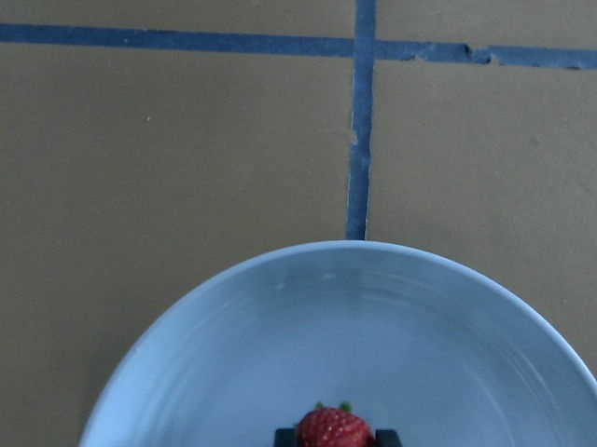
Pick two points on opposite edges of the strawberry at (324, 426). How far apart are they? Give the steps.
True span ~ 2.4 cm
Edge pixels: (298, 426), (368, 426)
Apparent span = 368 - 298 = 70 px
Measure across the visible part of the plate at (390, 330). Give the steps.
True span ~ 16.3 cm
Edge pixels: (135, 344), (567, 344)
Apparent span = 567 - 135 = 432 px
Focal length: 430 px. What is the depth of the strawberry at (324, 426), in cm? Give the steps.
Depth = focal length * true span / apparent span = 430 * 2.4 / 70 = 14.7 cm
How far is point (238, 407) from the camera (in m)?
0.179
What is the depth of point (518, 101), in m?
0.198
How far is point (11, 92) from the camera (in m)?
0.203
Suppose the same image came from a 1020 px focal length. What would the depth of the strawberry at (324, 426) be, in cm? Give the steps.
Depth = focal length * true span / apparent span = 1020 * 2.4 / 70 = 35.0 cm
